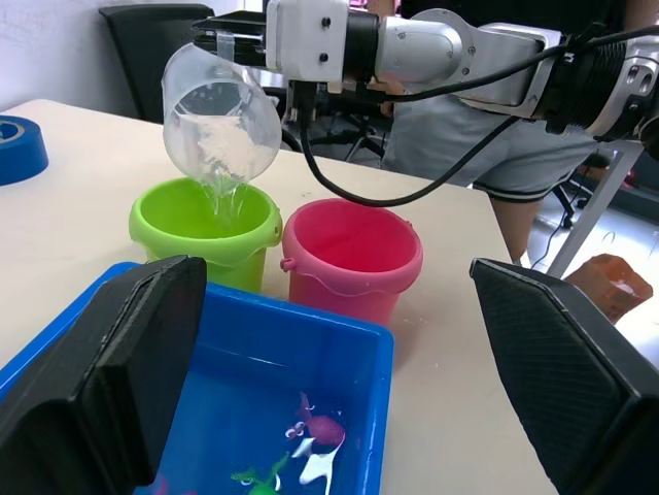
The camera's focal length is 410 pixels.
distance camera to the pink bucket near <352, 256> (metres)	0.37
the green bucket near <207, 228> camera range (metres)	0.37
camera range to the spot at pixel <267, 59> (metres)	0.27
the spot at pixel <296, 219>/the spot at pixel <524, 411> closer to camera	spot at pixel <524, 411>
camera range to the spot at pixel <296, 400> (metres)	0.28
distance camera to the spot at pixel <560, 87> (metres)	0.28
